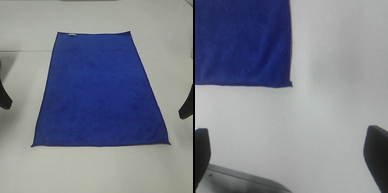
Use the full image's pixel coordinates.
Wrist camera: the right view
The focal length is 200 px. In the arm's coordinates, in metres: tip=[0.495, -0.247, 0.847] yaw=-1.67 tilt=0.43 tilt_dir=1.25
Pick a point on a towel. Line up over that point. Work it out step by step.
Towel: at (222, 40)
Going straight down, the gripper lands at: (322, 97)
Gap right in the image: about -0.116 m
Gap up in the image: about 0.054 m
Image right, in the arm's axes = (cos(yaw), sin(yaw)) = (cos(-1.67), sin(-1.67)) = (-0.099, -0.995)
Image up, in the arm's axes = (-sin(yaw), cos(yaw)) = (0.995, -0.099)
Move = gap right * image right + gap up * image up = -0.116 * (-0.099, -0.995) + 0.054 * (0.995, -0.099) = (0.065, 0.110) m
Goal = tip + move = (0.495, -0.247) + (0.065, 0.110) = (0.560, -0.137) m
Distance to move = sqrt(0.065^2 + 0.110^2) = 0.128 m
Already lined up (within 0.02 m)? 0.128 >= 0.02, so no
